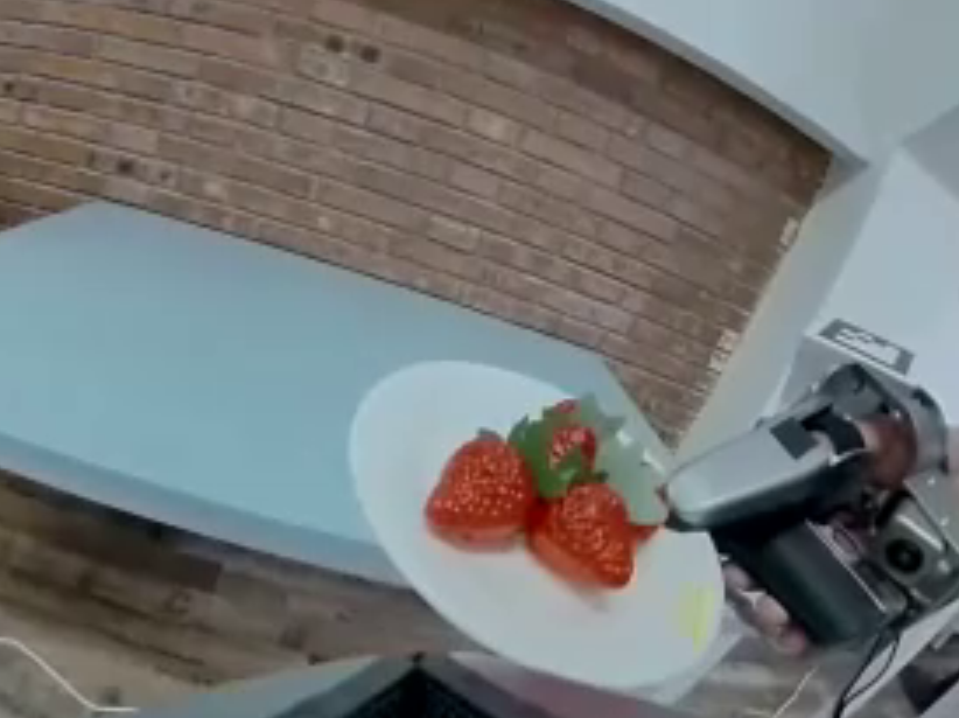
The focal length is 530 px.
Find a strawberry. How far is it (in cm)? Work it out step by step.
Position in the image: (477, 502)
Edges: (461, 543), (510, 446)
Apparent span = sqrt((510 - 461)**2 + (543 - 446)**2) = 109 px
True span ~ 3.4 cm
Distance from the camera = focal length * true span / apparent span = 530 * 3.4 / 109 = 16.5 cm
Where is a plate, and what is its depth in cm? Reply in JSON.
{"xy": [628, 639], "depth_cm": 15.1}
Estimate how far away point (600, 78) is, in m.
0.968
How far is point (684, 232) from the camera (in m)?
1.122
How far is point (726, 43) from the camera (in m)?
0.822
